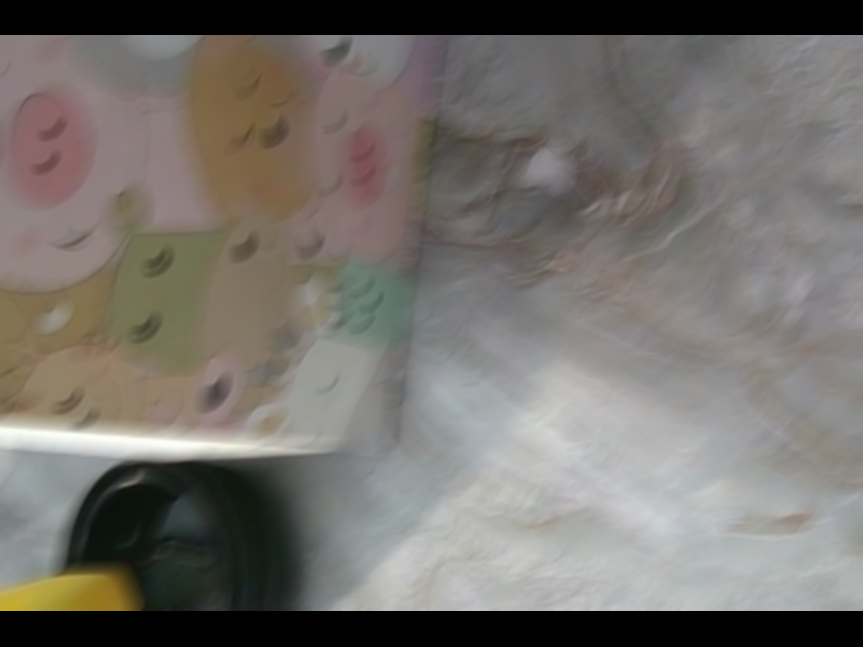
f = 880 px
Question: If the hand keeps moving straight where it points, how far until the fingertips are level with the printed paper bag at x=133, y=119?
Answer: ~0.147 meters

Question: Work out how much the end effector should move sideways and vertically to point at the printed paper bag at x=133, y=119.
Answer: 0.108 meters left, 0.014 meters up

